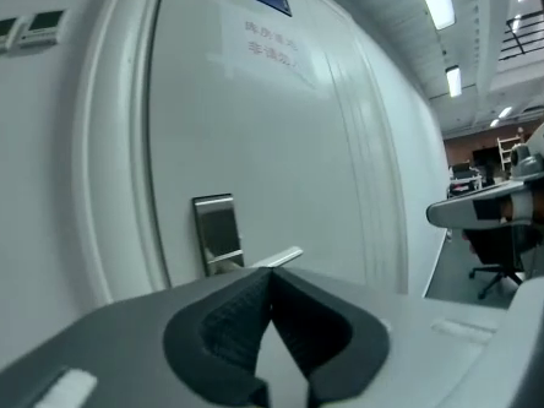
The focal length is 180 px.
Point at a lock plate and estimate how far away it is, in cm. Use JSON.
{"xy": [215, 230], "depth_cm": 28.2}
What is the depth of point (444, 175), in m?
2.41
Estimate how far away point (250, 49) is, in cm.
38.3
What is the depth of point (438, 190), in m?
1.75
